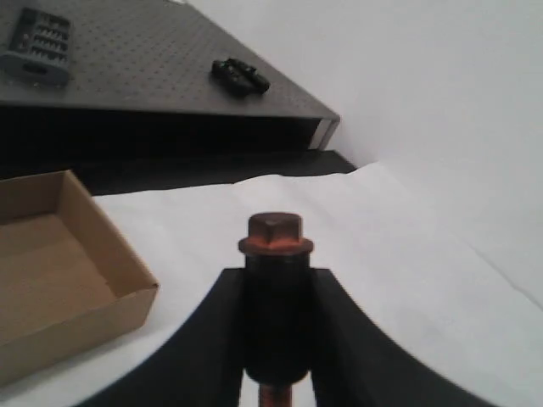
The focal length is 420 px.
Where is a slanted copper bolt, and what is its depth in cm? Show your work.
Position in the image: (276, 249)
Edge pixels: (246, 309), (306, 309)
Apparent size = 306 − 246 = 60 px
Physical size ≈ 1.5 cm
Distance = focal length × physical size / apparent size = 420 × 1.5 / 60 = 10.5 cm
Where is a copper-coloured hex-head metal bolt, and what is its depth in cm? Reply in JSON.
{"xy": [274, 231], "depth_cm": 10.6}
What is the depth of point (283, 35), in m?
0.934
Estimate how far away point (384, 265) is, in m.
0.564
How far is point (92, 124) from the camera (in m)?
0.490
